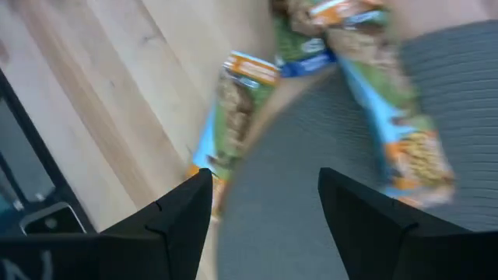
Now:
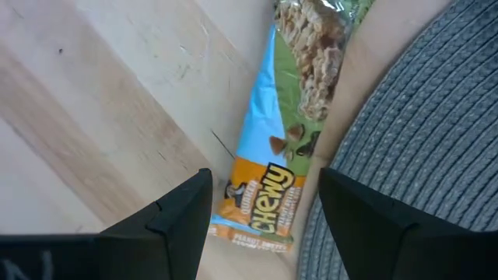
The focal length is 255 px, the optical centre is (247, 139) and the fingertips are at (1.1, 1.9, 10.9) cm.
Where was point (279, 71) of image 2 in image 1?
[216, 121]
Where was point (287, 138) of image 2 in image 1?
[215, 155]
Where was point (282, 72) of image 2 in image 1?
[216, 121]
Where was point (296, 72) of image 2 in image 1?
[224, 123]
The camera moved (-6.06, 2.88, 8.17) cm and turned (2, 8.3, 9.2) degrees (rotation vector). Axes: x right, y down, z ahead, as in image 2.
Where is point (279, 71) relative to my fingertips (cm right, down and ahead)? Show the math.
Match in image 1: (216, 121)
Lens distortion: small
With the camera's turn undone = (216, 121) rotated by (-2, -8.3, -9.2) degrees = (176, 138)
Disparity in x = 176 − 279 = -103 px
Pixels from centre = 176 − 247 = -71 px
Depth = (focal length × move right − pixels from centre × move ahead) ÷ disparity = (255 × (-6.06) − (-71) × 8.17) ÷ (-103) = (-1545.3 − (-580.07)) ÷ (-103) = -965.23 ÷ (-103) = 9.4 cm
Right of the camera = (x − centre x) × depth ÷ focal length = (279 − 247) × 9.4 ÷ 255 = 1.2 cm
Down from the camera = (y − centre y) × depth ÷ focal length = (71 − 139) × 9.4 ÷ 255 = -2.5 cm
Offset = (right, down, depth) − fingertips = (1.2, -2.5, 9.4) − (1.1, 1.9, 10.9) = (0.1, -4.4, -1.5) cm
If I closed now, would that point be between the fingertips? no
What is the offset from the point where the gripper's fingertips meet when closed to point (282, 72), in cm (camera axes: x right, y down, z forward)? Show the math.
Match in image 1: (216, 121)
Lens distortion: small
With the camera's turn undone = (216, 121) rotated by (-2, -8.3, -9.2) degrees = (176, 138)
Disparity in x = 176 − 282 = -106 px
Pixels from centre = 176 − 247 = -71 px
Depth = (focal length × move right − pixels from centre × move ahead) ÷ disparity = (255 × (-6.06) − (-71) × 8.17) ÷ (-106) = (-1545.3 − (-580.07)) ÷ (-106) = -965.23 ÷ (-106) = 9.1 cm
Right of the camera = (x − centre x) × depth ÷ focal length = (282 − 247) × 9.1 ÷ 255 = 1.2 cm
Down from the camera = (y − centre y) × depth ÷ focal length = (72 − 139) × 9.1 ÷ 255 = -2.4 cm
Offset = (right, down, depth) − fingertips = (1.2, -2.4, 9.1) − (1.1, 1.9, 10.9) = (0.1, -4.3, -1.8) cm
If I closed now, would that point be between the fingertips? no
